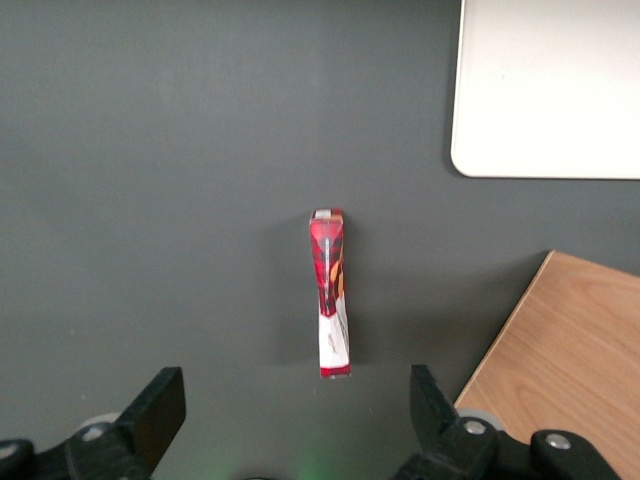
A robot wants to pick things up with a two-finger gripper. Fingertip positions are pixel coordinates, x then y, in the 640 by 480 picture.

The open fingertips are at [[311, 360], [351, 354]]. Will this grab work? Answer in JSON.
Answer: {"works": false, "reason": "off_balance"}

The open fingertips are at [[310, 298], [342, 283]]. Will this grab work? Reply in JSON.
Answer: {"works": true}

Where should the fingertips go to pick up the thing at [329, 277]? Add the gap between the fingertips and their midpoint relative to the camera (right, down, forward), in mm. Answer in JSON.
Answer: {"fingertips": [[311, 298], [342, 296]], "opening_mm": 41, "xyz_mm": [5, 68, 505]}

